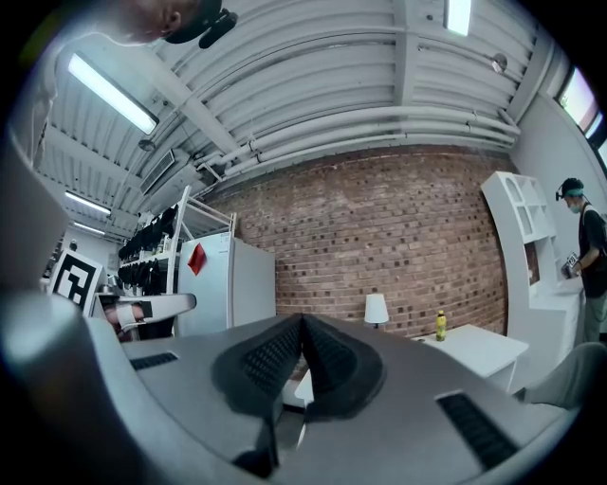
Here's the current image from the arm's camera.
1. What's the camera depth reading for point x=255, y=145, in meters? Reply in plain English.
It's about 1.24 meters away.
2. Given point x=290, y=202 and point x=183, y=317, return the one closer to the camera. Reply in plain English.
Looks like point x=183, y=317.
3. Between point x=293, y=137 and point x=207, y=294, which is nearer the lens? Reply in plain English.
I'd say point x=207, y=294.
4. Tell me how far into the scene point x=331, y=215 sits, measured from the camera. (in meters) Reply in plain English.
Estimated at 1.28 meters.
5. From this vantage point, how far off is point x=363, y=191, in meters? Reply in plain English.
The depth is 1.25 meters.
6. Between point x=363, y=191 and point x=331, y=215, what's the distance, in meters? Reply in plain English.
About 0.39 meters apart.
